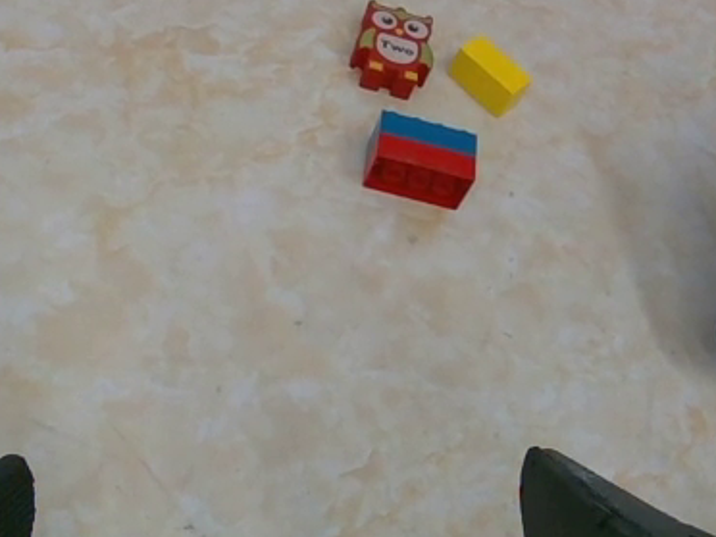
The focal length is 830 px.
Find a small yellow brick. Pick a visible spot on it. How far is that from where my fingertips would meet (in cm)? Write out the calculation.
Where the fingertips would meet: pixel (277, 472), depth ≈ 14.9 cm
Small yellow brick: pixel (487, 74), depth ≈ 56.8 cm
Forward = object depth − fingertip depth = 56.8 − 14.9 = 41.9 cm
Right of the fingertips ≈ 14.4 cm
Down from the fingertips ≈ -21.8 cm
Distance = √(forward² + right² + down²) = √(41.9² + 14.4² + (-21.8)²) = 49.4 cm
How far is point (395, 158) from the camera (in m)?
0.507
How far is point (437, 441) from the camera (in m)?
0.459
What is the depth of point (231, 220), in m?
0.498
